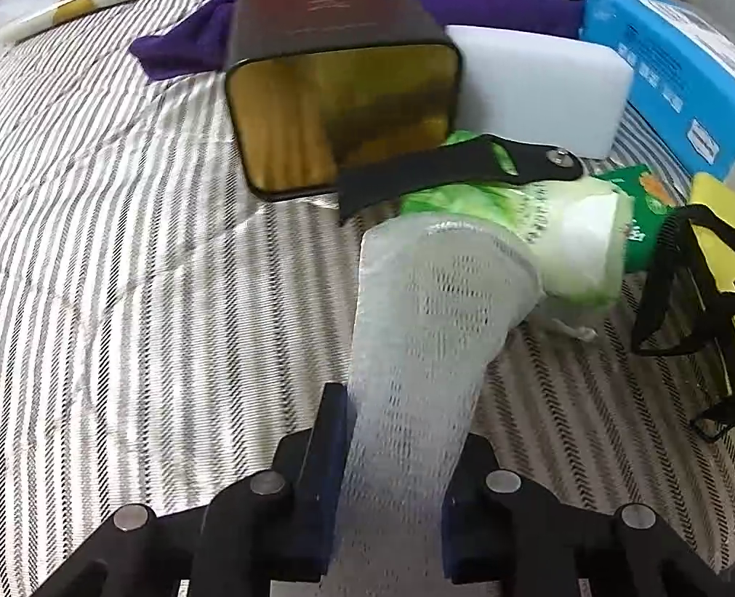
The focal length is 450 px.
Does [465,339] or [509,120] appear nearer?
[465,339]

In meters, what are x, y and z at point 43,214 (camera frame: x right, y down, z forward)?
(-0.158, -0.039, 0.173)

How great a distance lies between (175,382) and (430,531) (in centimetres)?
9.1

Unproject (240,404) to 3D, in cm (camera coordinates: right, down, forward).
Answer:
(-3.8, 3.2, 12.9)

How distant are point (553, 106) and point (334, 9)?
98mm

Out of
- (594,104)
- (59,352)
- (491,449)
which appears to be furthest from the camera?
(594,104)

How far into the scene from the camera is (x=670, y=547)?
5.4cm

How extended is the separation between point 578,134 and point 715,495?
158mm

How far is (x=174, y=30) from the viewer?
20.1 centimetres

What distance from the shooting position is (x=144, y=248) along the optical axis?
0.160 metres

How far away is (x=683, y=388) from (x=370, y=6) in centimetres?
18.1

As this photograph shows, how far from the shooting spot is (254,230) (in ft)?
0.536

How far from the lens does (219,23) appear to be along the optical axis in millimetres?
204

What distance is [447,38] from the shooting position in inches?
5.06

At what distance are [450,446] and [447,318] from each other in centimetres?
3.0

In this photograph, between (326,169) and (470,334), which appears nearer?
(470,334)

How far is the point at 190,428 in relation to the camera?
124 mm

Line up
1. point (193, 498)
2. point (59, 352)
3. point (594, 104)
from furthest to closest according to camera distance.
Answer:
point (594, 104) → point (59, 352) → point (193, 498)

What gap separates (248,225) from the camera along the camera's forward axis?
165 millimetres

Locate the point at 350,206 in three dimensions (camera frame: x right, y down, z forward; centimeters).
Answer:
(-0.6, -3.1, 14.9)

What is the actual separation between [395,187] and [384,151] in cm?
2.3

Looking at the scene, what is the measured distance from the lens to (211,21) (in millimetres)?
203

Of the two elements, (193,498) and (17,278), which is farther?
(17,278)
